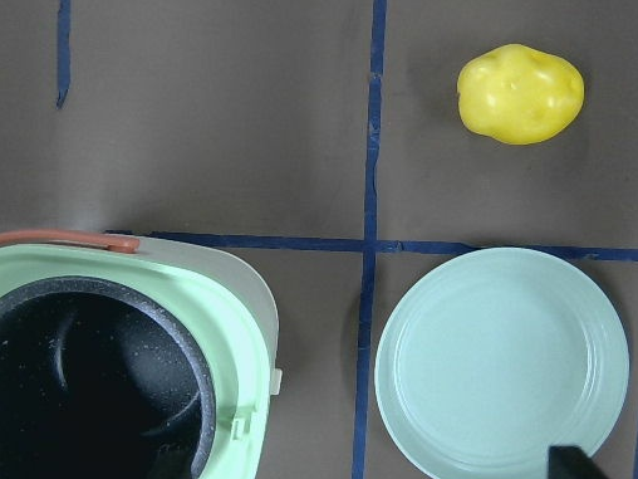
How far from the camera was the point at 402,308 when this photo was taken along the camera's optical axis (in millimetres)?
453

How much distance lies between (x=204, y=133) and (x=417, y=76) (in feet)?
0.571

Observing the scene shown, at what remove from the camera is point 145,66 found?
1.500 feet

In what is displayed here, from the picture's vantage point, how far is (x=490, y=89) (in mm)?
412

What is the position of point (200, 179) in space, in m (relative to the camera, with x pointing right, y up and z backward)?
(-0.095, 0.048, -0.465)

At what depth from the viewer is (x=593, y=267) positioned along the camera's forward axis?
468 millimetres

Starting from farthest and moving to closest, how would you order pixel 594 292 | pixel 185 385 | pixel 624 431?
1. pixel 624 431
2. pixel 594 292
3. pixel 185 385

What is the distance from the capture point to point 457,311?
463 mm

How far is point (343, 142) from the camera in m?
0.461

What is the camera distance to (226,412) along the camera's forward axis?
298mm

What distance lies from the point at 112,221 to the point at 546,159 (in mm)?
351

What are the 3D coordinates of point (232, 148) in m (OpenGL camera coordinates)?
(-0.068, 0.072, -0.462)

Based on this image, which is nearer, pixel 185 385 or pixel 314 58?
pixel 185 385

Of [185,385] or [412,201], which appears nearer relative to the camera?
[185,385]

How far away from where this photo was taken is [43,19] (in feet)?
1.492

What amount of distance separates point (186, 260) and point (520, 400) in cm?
29.9

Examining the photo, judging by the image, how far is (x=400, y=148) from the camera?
461 mm

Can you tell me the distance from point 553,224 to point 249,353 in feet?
0.941

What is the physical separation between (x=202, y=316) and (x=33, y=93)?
279 millimetres

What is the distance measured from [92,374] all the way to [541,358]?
34.7cm

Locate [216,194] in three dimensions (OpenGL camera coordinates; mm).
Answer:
(-82, 36, -466)

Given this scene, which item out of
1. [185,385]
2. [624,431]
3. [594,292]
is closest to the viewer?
[185,385]
